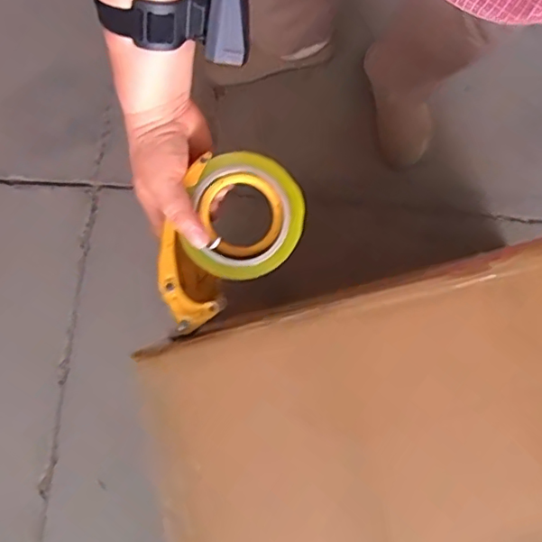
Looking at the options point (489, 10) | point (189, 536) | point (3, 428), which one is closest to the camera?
point (189, 536)

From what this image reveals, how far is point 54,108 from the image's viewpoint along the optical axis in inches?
40.02

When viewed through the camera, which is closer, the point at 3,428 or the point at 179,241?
the point at 179,241

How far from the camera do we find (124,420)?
0.964m

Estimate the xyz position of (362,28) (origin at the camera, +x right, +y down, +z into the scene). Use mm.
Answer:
(165, -440, 961)

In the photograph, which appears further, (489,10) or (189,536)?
(489,10)

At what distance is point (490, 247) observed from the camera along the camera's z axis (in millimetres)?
1029

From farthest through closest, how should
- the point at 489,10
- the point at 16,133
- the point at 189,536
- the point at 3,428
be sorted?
the point at 16,133, the point at 3,428, the point at 489,10, the point at 189,536

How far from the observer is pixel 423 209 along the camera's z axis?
1.066m

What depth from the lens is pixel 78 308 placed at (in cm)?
95.6

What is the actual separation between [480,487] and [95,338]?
0.688 metres

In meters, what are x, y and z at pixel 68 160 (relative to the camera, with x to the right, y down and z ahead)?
(-0.364, -0.201, 0.989)

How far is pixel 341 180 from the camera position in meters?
1.052

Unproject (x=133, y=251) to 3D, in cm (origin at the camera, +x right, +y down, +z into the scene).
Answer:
(-24.5, -3.8, 99.3)

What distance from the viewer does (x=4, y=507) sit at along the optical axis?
907 mm

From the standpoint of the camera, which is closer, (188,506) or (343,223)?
(188,506)

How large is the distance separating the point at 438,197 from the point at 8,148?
81.3cm

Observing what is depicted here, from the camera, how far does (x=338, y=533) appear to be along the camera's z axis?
1.472 feet

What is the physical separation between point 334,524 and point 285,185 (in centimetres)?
27.3

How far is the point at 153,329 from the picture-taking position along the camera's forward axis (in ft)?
3.287

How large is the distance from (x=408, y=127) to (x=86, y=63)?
2.038ft

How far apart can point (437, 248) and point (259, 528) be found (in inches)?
28.95

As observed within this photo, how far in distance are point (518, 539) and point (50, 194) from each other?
0.851 meters
